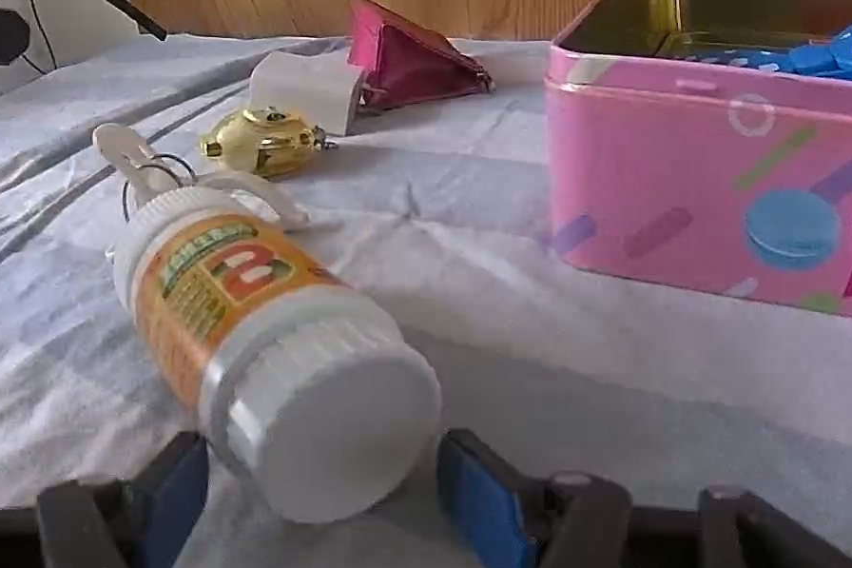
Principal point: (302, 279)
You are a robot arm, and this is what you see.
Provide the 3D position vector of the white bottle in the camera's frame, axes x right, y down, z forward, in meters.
(-0.005, 0.016, 0.118)

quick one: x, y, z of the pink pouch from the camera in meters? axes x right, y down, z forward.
(0.046, -0.120, 0.378)

